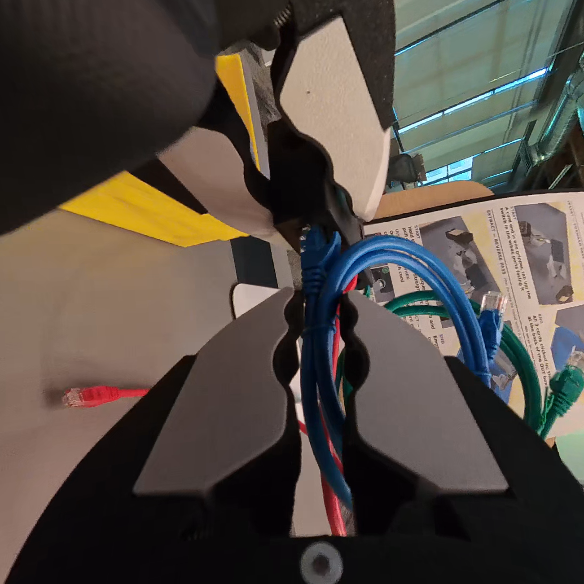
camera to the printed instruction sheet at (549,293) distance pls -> The printed instruction sheet at (549,293) sits about 1.3 ft away.
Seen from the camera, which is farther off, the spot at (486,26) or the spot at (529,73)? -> Looks like the spot at (529,73).
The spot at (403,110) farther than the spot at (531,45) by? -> Roughly 2.8 ft.
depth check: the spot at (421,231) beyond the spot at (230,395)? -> Yep
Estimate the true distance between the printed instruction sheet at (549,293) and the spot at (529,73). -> My estimate is 18.8 ft.
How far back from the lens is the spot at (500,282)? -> The spot at (500,282) sits about 1.3 ft away.
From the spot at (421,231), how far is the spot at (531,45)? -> It comes to 17.4 ft.
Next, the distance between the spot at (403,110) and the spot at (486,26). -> About 4.3 ft.
